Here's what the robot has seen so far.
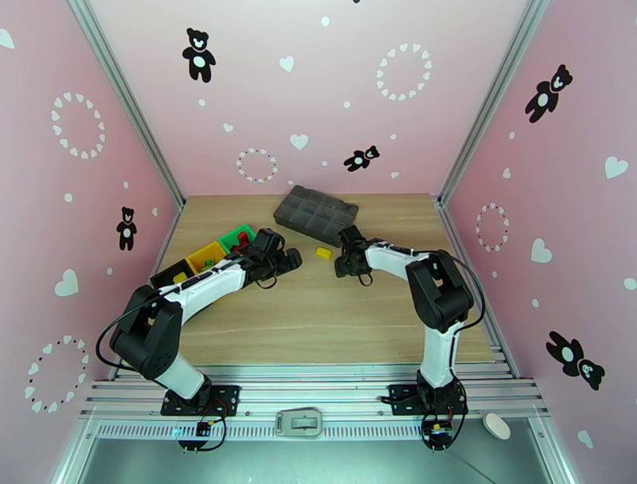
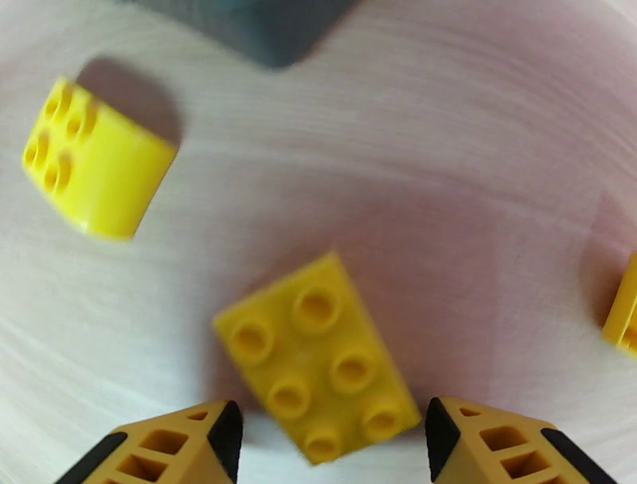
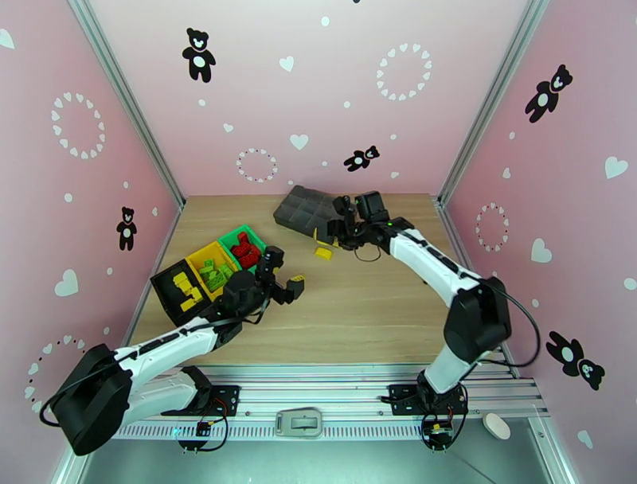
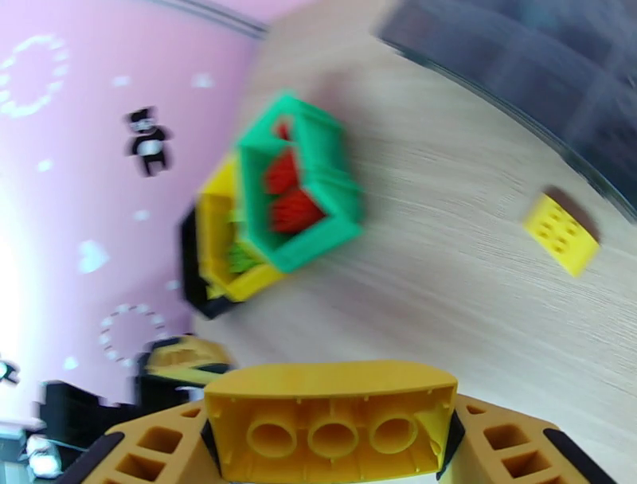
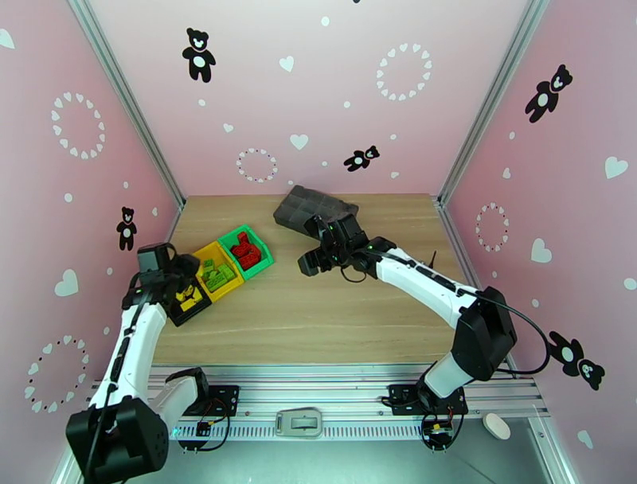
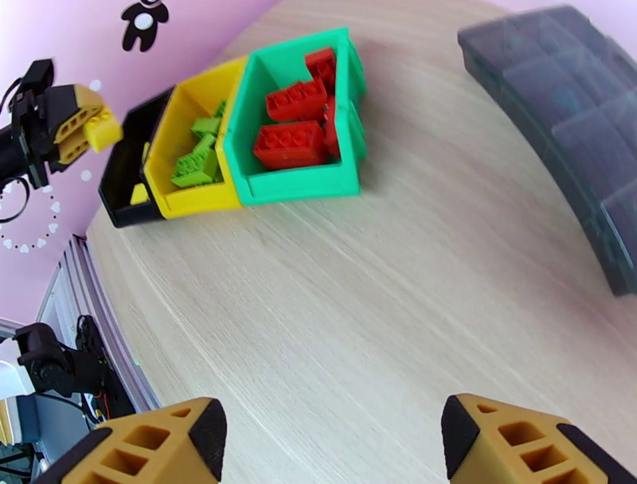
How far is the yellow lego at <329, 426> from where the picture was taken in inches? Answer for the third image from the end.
Roughly 2.9 in

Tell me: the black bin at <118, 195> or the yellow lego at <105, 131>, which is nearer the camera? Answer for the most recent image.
The yellow lego

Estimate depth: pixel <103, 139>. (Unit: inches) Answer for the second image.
Roughly 2.7 in

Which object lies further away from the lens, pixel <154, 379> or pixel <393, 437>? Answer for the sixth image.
Pixel <154, 379>

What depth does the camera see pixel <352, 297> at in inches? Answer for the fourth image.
Roughly 14.1 in

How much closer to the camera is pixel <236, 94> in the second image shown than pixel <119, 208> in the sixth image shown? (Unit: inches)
12.8 in

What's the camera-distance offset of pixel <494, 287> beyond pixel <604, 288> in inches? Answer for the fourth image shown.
Roughly 2.7 in

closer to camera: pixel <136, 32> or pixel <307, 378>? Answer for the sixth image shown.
Pixel <307, 378>

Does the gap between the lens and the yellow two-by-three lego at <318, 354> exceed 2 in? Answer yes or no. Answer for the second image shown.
Yes

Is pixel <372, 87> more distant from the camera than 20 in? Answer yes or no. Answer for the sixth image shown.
No

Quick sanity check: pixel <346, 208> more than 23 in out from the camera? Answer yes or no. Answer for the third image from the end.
No

